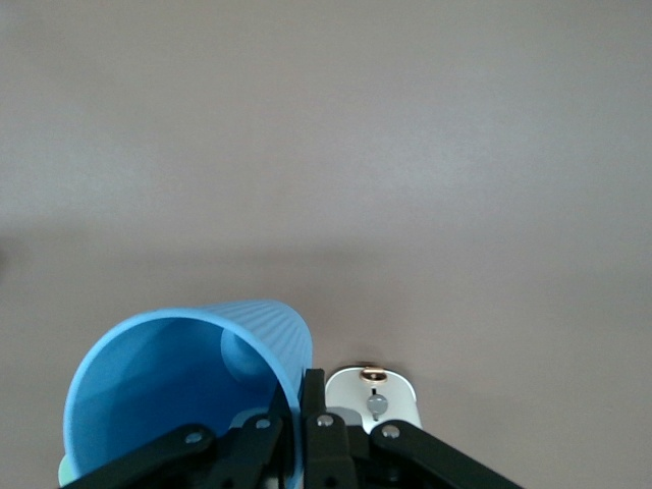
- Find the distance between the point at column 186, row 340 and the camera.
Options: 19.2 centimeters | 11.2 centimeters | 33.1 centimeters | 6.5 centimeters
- 19.2 centimeters
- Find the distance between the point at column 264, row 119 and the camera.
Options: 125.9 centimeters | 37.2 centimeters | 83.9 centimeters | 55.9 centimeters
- 55.9 centimeters
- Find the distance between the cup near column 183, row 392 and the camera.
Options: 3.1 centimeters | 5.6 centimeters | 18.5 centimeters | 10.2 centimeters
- 18.5 centimeters
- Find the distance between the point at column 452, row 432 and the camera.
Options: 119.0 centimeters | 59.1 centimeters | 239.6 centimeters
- 59.1 centimeters
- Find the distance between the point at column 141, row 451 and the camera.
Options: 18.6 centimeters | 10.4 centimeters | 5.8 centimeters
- 10.4 centimeters
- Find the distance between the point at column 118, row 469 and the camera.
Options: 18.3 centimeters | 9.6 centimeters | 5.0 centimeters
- 9.6 centimeters
